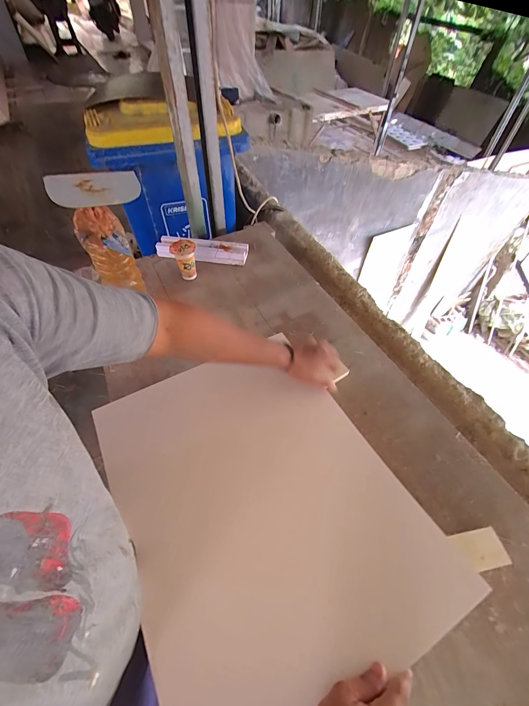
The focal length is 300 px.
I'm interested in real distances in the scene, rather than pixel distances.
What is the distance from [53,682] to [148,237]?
142.9cm

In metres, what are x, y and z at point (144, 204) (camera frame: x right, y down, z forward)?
(-0.505, -0.622, 1.244)

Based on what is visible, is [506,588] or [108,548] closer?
[108,548]

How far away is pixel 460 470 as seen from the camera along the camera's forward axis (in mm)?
545

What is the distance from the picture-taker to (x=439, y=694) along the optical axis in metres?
0.38

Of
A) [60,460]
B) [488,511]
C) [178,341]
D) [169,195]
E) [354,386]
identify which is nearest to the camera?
[60,460]

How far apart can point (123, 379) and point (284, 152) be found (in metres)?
2.38

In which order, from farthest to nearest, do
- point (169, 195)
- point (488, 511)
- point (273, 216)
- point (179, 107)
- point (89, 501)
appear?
point (273, 216) > point (169, 195) > point (179, 107) > point (488, 511) > point (89, 501)

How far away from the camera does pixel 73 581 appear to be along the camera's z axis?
246 millimetres

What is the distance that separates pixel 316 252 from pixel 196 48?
0.76 metres

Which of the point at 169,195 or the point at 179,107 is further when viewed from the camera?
the point at 169,195

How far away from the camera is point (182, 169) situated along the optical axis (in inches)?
34.09

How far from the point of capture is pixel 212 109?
0.77m

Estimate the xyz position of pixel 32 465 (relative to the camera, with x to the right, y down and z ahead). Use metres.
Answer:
(-0.167, 0.081, 0.214)

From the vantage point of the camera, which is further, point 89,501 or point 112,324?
point 112,324

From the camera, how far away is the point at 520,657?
1.322ft

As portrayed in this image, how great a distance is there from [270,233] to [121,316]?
78.5 centimetres

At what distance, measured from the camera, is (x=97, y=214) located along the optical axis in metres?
0.53

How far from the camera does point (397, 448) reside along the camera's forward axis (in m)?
0.57

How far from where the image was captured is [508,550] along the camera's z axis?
0.47m

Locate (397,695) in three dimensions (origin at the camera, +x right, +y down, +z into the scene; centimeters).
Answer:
(14.5, 37.3, 32.2)

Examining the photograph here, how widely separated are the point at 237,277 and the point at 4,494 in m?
0.75

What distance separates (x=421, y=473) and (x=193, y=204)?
92.8 cm
